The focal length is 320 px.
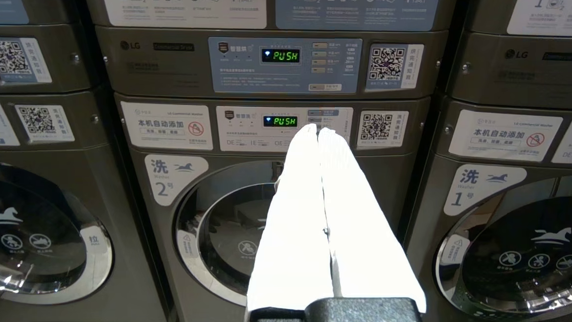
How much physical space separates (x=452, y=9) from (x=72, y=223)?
3.304ft

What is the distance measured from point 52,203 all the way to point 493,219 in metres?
1.099

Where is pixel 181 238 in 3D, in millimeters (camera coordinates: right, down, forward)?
(-276, 207, 864)

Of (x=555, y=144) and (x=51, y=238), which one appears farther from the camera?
(x=51, y=238)

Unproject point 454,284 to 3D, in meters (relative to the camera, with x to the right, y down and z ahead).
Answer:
(0.476, 0.348, 0.904)

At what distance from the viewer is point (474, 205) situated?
0.755 meters

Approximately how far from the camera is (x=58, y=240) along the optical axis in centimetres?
89.3

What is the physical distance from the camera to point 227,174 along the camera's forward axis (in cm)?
75.1

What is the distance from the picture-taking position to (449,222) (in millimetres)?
794

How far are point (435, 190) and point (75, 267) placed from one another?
1020 millimetres

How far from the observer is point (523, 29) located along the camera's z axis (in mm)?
552

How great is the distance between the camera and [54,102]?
67.0 cm

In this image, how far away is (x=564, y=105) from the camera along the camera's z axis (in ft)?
2.000

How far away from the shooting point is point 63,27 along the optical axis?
0.610 metres

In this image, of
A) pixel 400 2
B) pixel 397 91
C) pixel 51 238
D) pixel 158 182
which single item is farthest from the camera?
pixel 51 238

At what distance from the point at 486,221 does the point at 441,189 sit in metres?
0.149

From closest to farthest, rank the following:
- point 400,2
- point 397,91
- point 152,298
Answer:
1. point 400,2
2. point 397,91
3. point 152,298

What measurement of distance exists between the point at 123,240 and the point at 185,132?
429 millimetres

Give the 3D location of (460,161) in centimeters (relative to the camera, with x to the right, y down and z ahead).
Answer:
(38.3, 0.0, 70.4)

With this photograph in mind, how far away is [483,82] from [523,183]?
27.0 cm

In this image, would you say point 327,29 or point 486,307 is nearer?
point 327,29

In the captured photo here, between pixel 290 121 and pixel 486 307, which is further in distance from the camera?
pixel 486 307

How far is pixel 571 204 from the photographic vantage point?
0.749 metres
